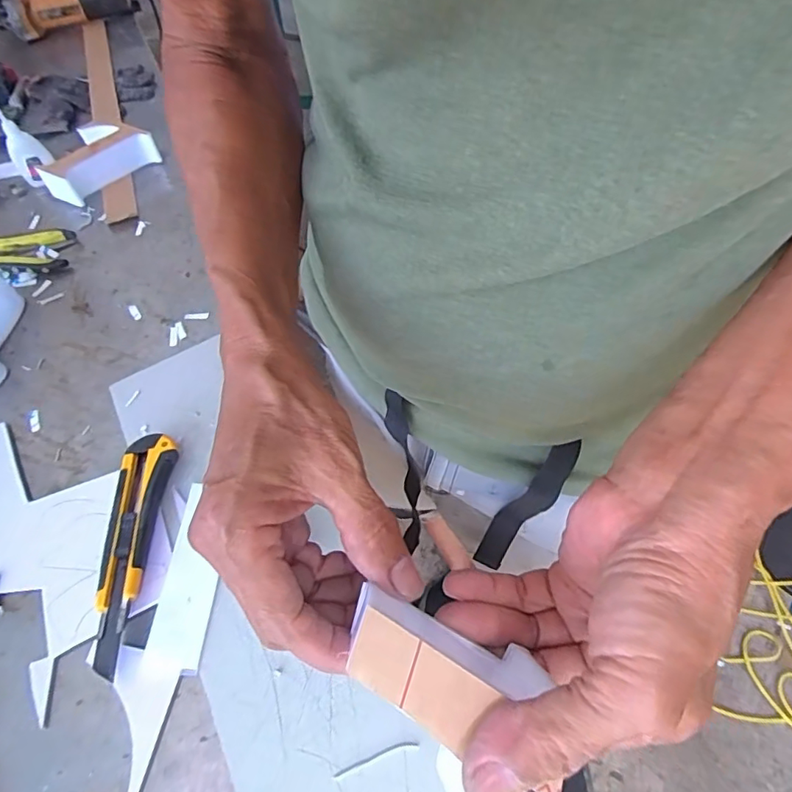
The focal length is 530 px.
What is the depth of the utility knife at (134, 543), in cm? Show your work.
Edge pixels: (161, 433), (92, 670)
True size across the view ~ 18.7 cm
Apparent size = sqrt((161 - 92)**2 + (670 - 433)**2) = 247 px
Depth = focal length * true size / apparent size = 530 * 18.7 / 247 = 40.1 cm
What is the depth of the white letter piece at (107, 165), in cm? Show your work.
Edge pixels: (48, 190), (149, 132)
True size across the view ~ 15.1 cm
Apparent size = sqrt((149 - 48)**2 + (190 - 132)**2) = 116 px
Depth = focal length * true size / apparent size = 530 * 15.1 / 116 = 69.0 cm
